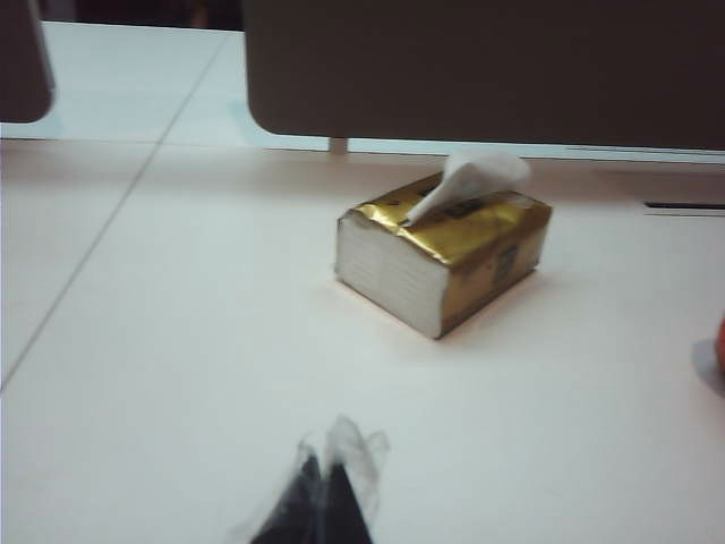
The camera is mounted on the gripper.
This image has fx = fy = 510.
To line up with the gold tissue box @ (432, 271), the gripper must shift right.
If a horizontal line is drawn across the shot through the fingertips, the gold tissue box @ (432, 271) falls above it.
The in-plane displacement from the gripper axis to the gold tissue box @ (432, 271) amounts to 2 inches right and 3 inches down.
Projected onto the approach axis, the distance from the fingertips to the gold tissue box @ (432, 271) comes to 8 inches.
